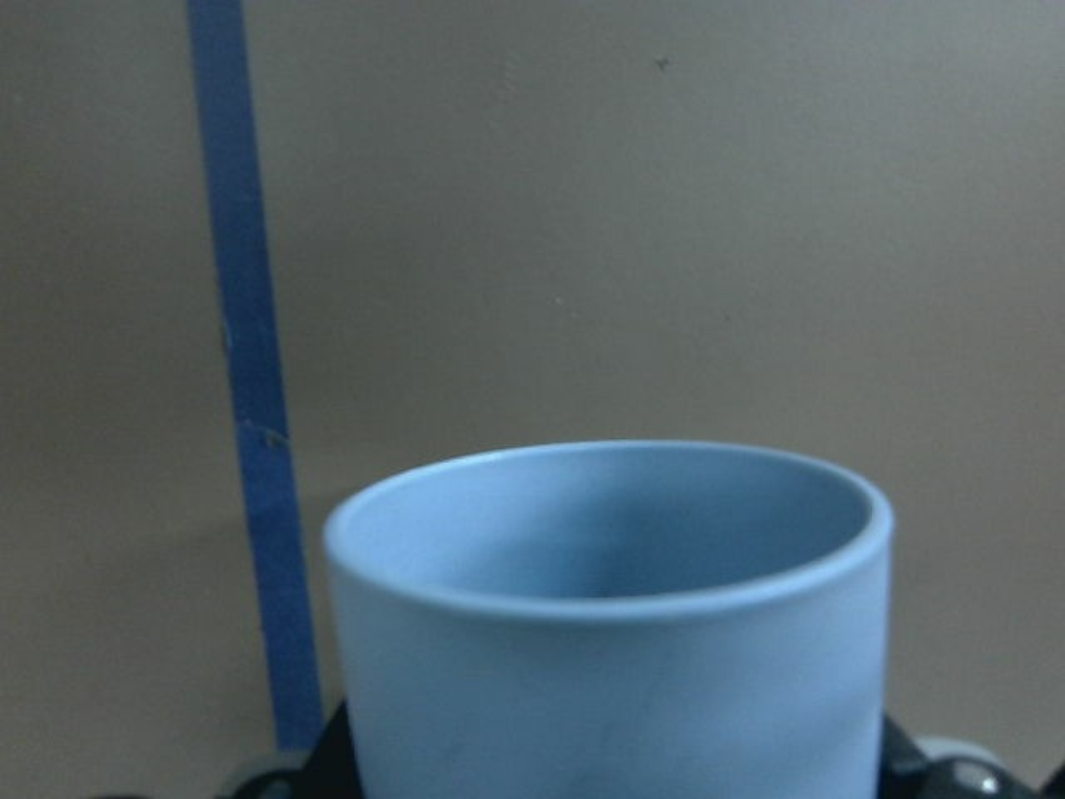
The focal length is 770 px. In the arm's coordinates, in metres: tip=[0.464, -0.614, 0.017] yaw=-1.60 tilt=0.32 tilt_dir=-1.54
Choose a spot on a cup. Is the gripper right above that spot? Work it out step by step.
Cup: at (596, 620)
Going straight down, the gripper lands at: (562, 646)
Error right in the picture ≈ -0.020 m (as if seen from straight overhead; perspective puts the point's pixel right of the landing spot)
Error up in the picture ≈ 0.033 m
Picture right, in the arm's axes = (cos(yaw), sin(yaw)) = (cos(-1.60), sin(-1.60)) = (-0.029, -1.000)
Picture up, in the arm's axes = (-sin(yaw), cos(yaw)) = (1.000, -0.029)
Move = error right × picture right + error up × picture up = -0.020 × (-0.029, -1.000) + 0.033 × (1.000, -0.029) = (0.034, 0.019) m
Goal = tip + move = (0.464, -0.614) + (0.034, 0.019) = (0.498, -0.595) m
Length of the move = √(0.034² + 0.019²) = 0.039 m
Lined up (within 0.02 m)? 0.039 ≥ 0.02, so no
